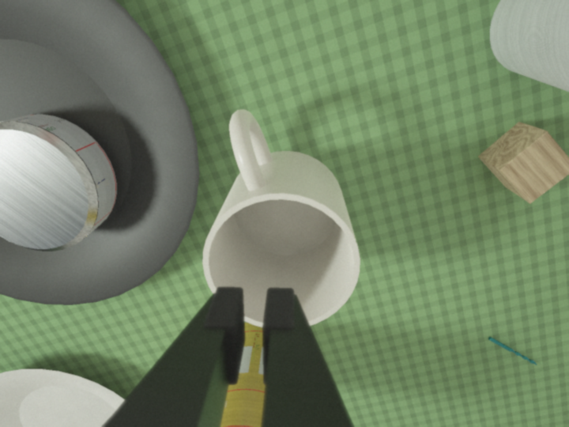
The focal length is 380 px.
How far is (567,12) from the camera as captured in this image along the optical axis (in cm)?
14.5

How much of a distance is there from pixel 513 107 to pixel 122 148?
0.253 metres

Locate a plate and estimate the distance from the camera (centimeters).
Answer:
(127,119), 24.5 centimeters

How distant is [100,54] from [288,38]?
11.2cm

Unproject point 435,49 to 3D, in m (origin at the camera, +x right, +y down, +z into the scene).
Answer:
(0.090, -0.098, 0.227)

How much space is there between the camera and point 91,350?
33.1 centimetres

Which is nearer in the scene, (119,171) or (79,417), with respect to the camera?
(119,171)

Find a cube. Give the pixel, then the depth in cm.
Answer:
(526, 161), 22.0 cm

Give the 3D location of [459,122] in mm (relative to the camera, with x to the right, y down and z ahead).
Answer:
(112, -58, 243)

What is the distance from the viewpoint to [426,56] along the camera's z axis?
229 mm

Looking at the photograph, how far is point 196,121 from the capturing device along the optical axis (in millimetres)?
249

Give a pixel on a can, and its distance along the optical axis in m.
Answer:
[52,183], 0.228 m

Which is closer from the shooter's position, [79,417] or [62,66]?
[62,66]

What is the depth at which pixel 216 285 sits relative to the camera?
20.4 centimetres

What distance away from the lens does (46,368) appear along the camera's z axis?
0.341 m

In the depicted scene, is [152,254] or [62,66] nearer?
[62,66]

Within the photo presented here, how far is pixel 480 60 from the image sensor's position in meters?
0.228

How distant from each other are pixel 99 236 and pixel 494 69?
28.7 cm

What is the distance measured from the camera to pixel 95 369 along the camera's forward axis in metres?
0.340

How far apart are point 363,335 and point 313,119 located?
181 mm

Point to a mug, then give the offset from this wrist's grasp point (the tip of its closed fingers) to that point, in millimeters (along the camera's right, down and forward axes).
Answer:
[281, 229], offset (6, -16, 169)
